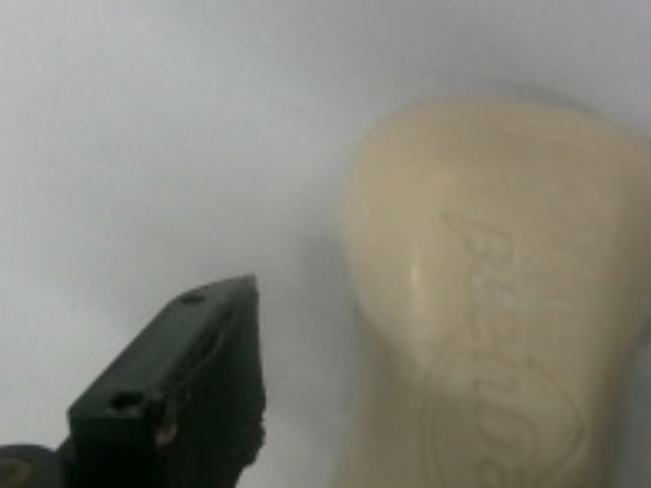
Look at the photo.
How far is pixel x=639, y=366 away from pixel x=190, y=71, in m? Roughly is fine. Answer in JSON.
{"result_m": 0.10}
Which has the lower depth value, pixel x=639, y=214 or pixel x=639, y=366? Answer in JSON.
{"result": "pixel x=639, y=214"}
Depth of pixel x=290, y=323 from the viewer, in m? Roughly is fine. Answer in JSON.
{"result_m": 0.13}
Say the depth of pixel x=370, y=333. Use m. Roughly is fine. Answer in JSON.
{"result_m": 0.10}
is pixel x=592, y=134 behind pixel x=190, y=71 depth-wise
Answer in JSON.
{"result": false}
